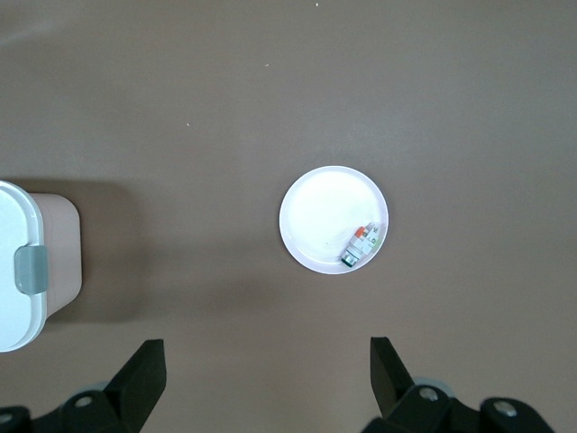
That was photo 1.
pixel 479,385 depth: 63cm.
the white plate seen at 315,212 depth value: 60cm.
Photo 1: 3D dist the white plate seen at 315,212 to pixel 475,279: 31cm.
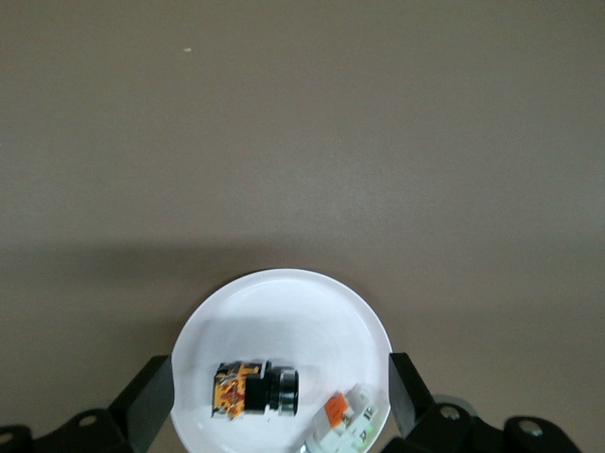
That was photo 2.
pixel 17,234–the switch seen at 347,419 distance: 30cm.
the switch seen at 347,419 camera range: 29cm.
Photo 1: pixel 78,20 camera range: 58cm.
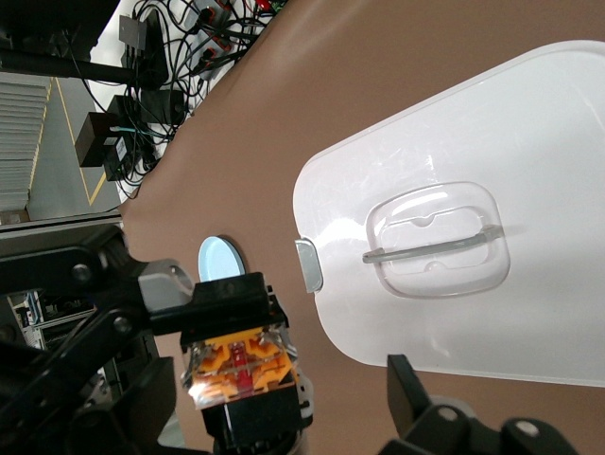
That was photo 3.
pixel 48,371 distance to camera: 10cm.
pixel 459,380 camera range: 47cm.
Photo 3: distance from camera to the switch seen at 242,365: 11cm.
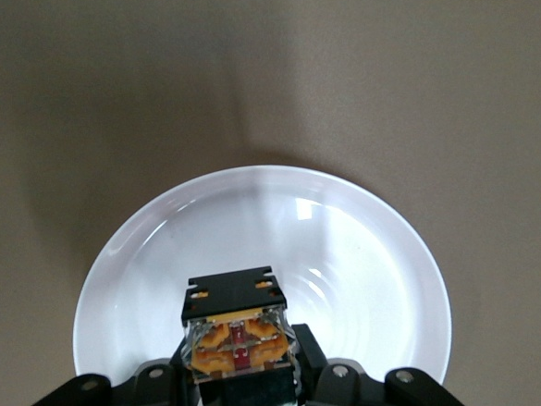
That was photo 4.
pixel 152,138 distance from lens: 17cm.
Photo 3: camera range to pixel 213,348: 11cm.
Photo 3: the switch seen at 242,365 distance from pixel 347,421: 60cm.
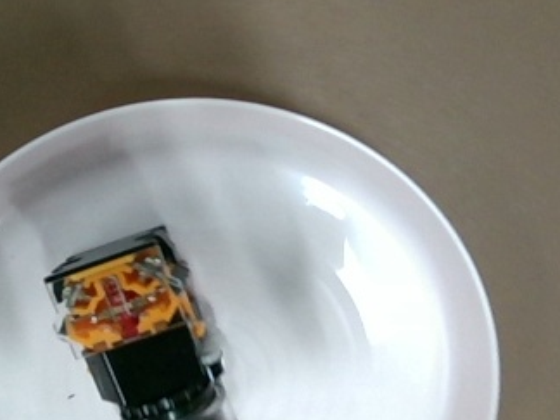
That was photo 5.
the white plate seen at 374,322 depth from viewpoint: 21cm.
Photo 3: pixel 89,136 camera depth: 106cm.
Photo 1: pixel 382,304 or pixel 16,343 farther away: Pixel 382,304.
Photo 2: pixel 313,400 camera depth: 32cm.
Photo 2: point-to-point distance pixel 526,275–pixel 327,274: 19cm.
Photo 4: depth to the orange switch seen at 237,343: 11cm.
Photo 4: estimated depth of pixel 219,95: 17cm.
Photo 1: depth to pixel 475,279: 61cm.
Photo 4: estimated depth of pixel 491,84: 17cm.
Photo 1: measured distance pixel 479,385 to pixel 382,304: 24cm.
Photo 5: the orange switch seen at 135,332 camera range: 18cm.
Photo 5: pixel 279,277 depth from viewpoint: 21cm.
